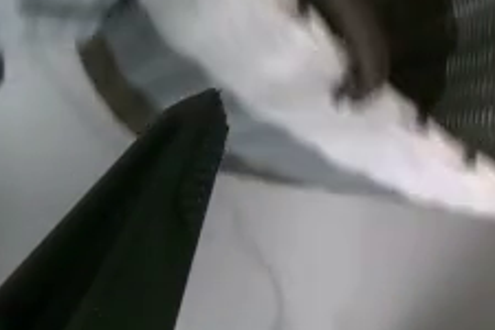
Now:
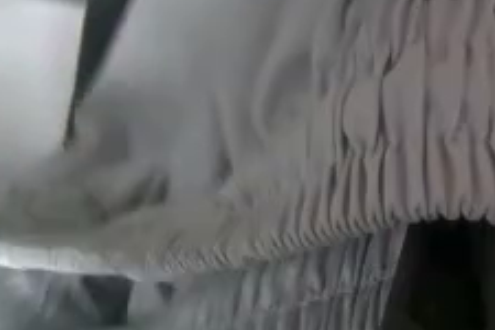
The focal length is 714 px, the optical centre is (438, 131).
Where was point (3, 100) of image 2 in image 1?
out of view
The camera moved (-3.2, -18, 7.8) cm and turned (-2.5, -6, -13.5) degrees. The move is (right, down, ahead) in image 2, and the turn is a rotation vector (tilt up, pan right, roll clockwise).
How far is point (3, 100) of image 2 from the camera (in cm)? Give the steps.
In image 1: out of view, so can't triangulate
Depth ~ 56.6 cm
